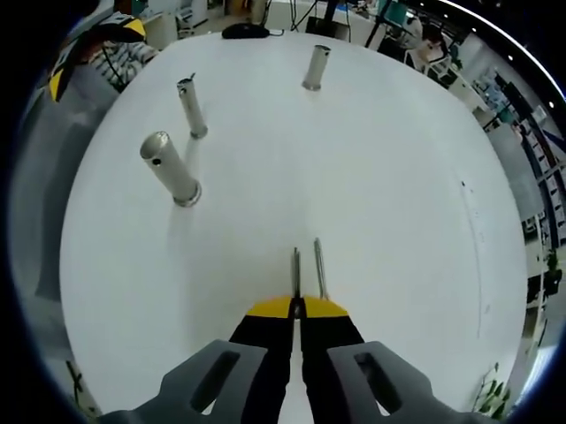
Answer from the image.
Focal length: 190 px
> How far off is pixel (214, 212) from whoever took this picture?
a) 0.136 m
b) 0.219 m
a) 0.136 m
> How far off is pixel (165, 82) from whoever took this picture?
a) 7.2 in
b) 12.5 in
a) 7.2 in
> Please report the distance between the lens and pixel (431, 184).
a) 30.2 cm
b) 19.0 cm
b) 19.0 cm
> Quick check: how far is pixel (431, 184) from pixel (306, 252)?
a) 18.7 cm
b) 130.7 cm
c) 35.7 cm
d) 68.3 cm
a) 18.7 cm
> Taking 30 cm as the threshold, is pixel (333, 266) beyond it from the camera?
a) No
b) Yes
a) No
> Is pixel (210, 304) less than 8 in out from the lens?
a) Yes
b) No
a) Yes
